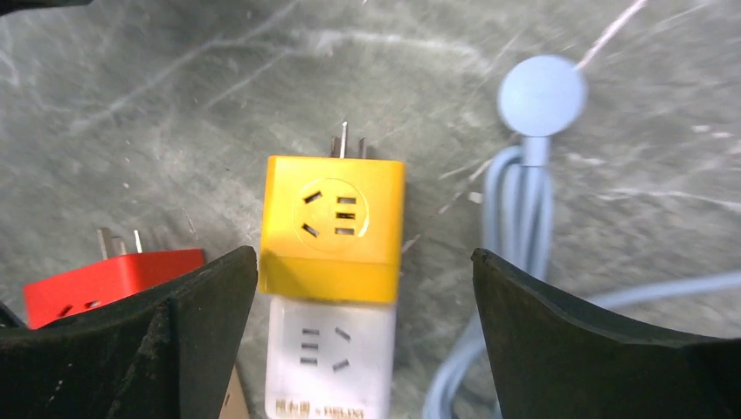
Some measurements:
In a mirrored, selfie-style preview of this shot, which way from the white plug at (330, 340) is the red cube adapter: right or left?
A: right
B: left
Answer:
A
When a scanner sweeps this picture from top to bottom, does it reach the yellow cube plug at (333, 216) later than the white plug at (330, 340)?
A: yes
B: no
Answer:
B
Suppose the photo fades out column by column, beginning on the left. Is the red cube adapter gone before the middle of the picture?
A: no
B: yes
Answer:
B
